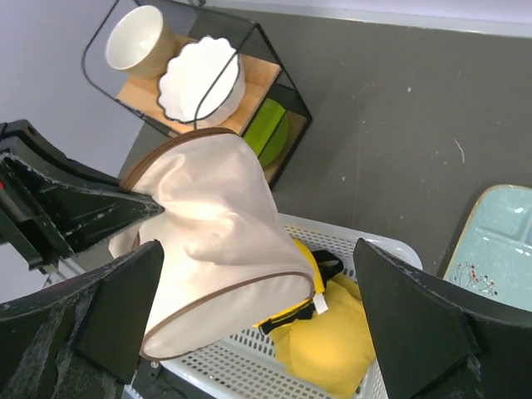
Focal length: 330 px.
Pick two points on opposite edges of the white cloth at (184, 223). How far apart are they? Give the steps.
Physical size ≈ 16.3 cm
Edges: (154, 161), (236, 331)
Size in pixels = √((236 − 154)² + (331 − 161)²) = 189 px
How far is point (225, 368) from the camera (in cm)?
49.1
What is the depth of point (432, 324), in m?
0.08
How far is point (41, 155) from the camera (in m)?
0.23
